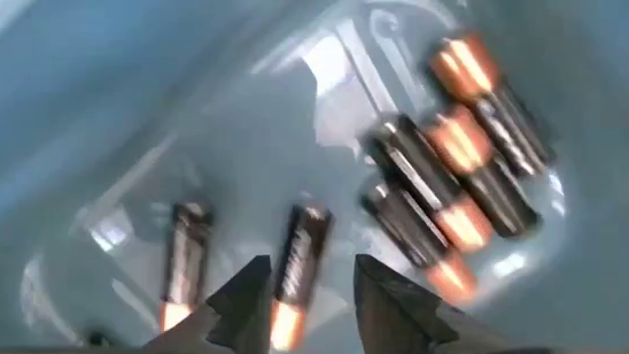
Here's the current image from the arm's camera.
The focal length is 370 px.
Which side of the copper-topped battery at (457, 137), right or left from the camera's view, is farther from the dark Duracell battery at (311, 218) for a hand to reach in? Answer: Right
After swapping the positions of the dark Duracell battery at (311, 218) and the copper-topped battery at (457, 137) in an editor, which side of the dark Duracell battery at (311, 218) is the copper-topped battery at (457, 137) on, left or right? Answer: Left
